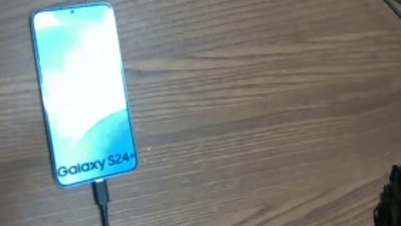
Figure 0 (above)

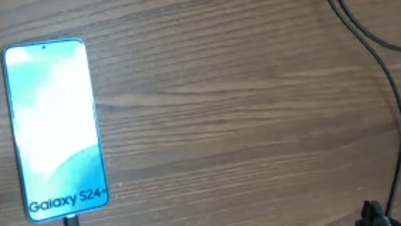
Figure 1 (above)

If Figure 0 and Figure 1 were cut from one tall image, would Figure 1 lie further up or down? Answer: up
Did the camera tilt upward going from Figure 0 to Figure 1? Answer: yes
